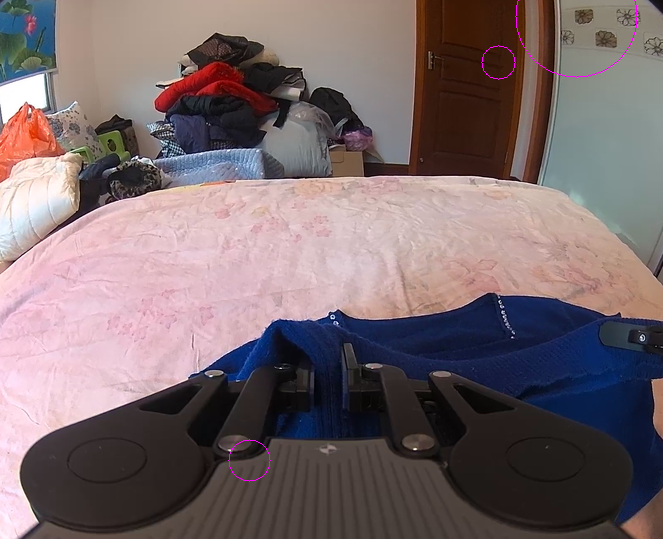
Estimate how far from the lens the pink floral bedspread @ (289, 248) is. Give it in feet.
1.4 ft
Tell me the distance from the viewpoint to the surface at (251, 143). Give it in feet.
5.4 ft
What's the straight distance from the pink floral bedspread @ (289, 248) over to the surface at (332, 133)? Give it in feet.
5.4 ft
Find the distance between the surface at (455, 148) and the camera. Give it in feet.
7.2 ft
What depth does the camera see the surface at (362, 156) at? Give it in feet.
6.3 ft
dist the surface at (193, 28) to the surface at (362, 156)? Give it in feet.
5.5 ft
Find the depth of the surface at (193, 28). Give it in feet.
5.5 ft
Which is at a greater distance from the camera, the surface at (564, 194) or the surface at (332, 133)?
The surface at (332, 133)
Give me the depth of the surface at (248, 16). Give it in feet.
5.4 ft
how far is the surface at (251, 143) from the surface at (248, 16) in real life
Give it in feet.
3.7 ft
